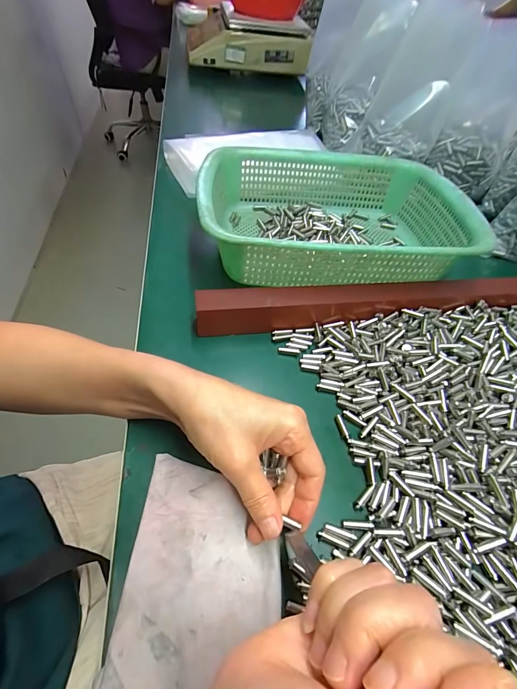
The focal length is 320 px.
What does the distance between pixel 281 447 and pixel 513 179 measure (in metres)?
0.532

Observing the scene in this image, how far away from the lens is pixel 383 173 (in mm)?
433

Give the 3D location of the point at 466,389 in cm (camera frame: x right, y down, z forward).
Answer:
(18.3, 4.0, 27.9)

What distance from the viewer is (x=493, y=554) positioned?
20.8 centimetres

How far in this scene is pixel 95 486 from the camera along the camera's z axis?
0.396 meters

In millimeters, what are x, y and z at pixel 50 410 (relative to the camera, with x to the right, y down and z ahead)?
(-177, 56, 269)

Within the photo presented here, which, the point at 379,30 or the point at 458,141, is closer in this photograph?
the point at 458,141

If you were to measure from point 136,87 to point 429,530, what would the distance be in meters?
2.453

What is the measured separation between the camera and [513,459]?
9.57 inches

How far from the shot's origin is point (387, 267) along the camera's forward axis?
318mm

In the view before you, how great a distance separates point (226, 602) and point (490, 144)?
0.626 meters

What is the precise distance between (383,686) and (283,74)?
1.154m

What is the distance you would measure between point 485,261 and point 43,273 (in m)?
2.009

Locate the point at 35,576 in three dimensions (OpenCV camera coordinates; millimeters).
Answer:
(-184, 192, 262)

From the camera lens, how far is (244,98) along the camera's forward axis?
932mm

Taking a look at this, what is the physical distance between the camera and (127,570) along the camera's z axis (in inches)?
7.44

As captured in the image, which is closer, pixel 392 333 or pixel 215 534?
pixel 215 534

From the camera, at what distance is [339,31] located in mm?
560

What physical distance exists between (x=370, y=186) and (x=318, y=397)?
330 millimetres

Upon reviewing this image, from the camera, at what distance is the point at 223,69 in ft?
2.748

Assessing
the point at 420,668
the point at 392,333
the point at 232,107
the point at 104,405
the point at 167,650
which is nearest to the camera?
the point at 420,668

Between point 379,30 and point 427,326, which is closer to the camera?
point 427,326

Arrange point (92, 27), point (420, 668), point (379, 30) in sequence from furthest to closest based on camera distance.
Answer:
point (92, 27), point (379, 30), point (420, 668)
